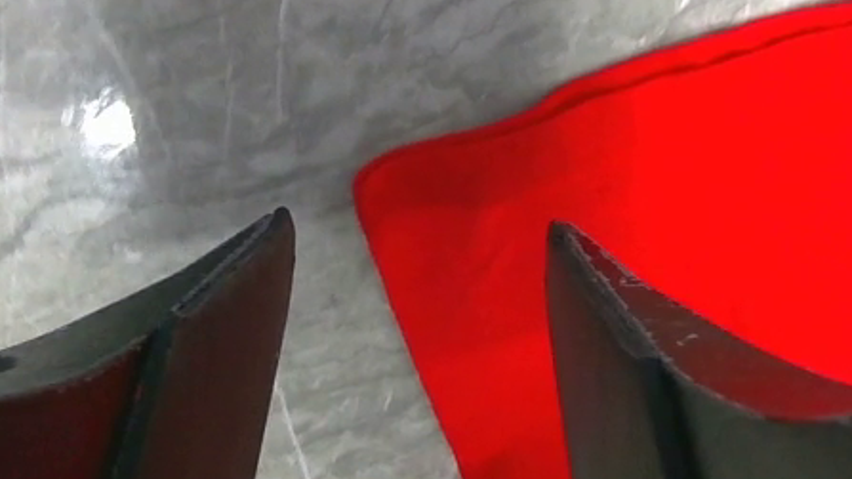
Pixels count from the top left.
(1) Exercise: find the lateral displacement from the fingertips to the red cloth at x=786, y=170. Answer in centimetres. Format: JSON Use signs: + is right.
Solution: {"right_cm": 9.1}
